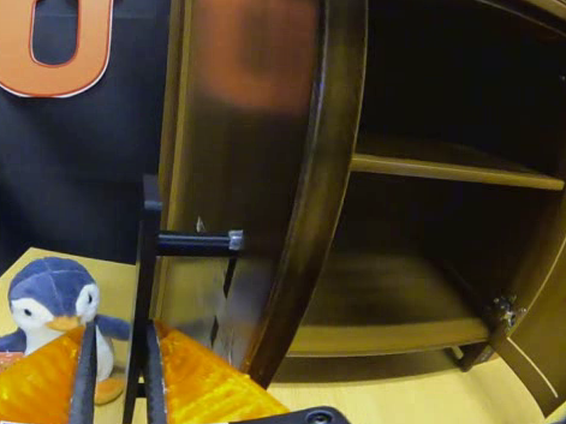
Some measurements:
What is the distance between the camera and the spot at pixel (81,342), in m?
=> 0.113
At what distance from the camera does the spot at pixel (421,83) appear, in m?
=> 0.586
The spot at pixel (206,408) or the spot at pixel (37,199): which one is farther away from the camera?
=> spot at pixel (37,199)
